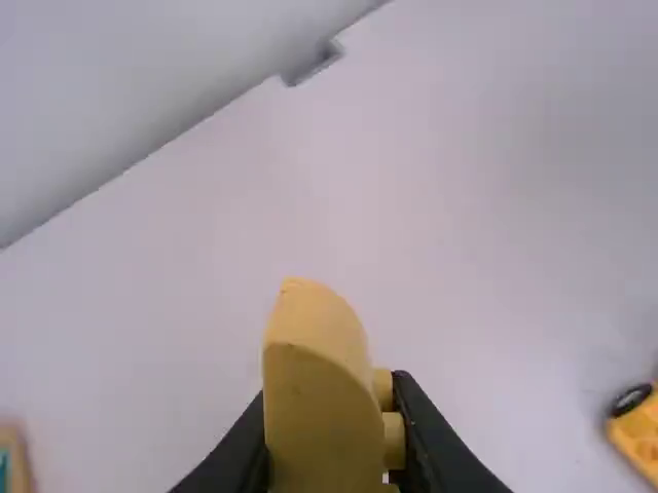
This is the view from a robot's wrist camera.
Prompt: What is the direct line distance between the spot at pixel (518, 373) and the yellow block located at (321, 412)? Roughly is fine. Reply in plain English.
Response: Close to 22 centimetres.

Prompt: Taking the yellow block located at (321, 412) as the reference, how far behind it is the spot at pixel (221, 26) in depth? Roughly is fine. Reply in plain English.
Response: The spot at pixel (221, 26) is farther by 30 centimetres.

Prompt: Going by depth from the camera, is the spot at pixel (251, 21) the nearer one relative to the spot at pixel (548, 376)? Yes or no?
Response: no

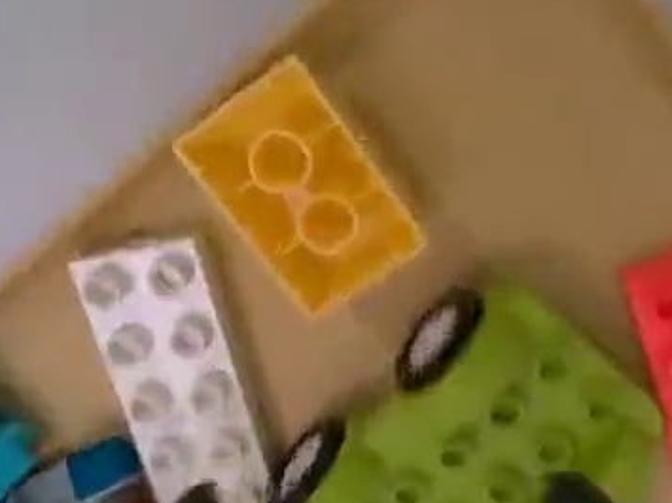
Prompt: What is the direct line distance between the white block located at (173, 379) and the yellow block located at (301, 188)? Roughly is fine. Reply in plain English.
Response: Close to 7 centimetres.

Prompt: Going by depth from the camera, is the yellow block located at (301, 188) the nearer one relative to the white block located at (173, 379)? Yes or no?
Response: yes

